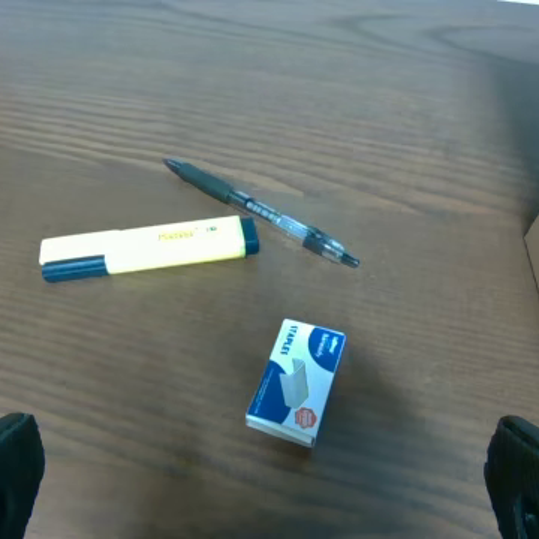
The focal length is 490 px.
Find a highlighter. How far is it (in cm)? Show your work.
Position in the image: (208, 240)
Edge pixels: (39, 261), (256, 234)
Apparent size = sqrt((256 - 39)**2 + (261 - 234)**2) = 219 px
True size ~ 11.6 cm
Distance = focal length * true size / apparent size = 490 * 11.6 / 219 = 26.0 cm
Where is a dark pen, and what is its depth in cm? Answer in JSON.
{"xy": [315, 240], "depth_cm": 27.9}
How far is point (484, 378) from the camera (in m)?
0.23
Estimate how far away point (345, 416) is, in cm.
22.0
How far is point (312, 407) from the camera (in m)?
0.20
